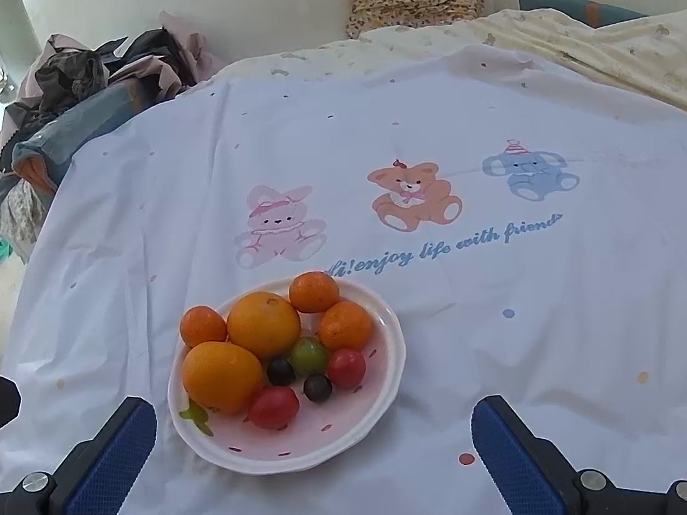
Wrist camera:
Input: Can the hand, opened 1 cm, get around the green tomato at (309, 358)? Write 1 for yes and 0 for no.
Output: 0
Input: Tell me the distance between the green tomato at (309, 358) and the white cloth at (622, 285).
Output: 29.4 cm.
